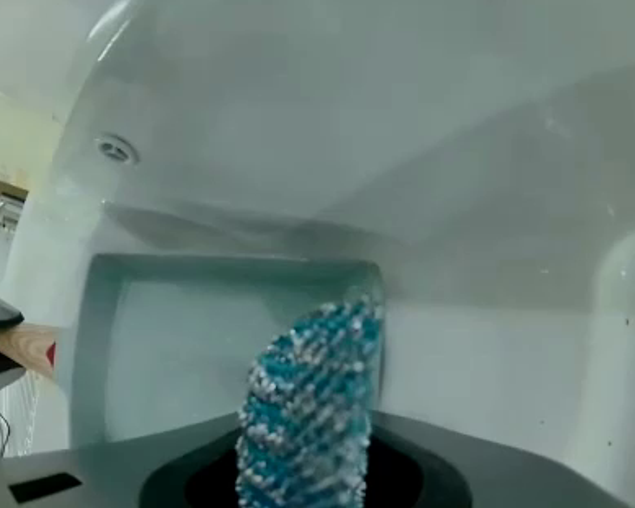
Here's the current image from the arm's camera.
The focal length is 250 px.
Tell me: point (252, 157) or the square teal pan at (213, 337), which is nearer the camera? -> point (252, 157)
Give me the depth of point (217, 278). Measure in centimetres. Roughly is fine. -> 16
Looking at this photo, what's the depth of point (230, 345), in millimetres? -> 146
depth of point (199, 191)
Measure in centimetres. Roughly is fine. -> 14
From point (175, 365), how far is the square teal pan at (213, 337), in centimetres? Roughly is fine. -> 4
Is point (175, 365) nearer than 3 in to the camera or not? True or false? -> False.
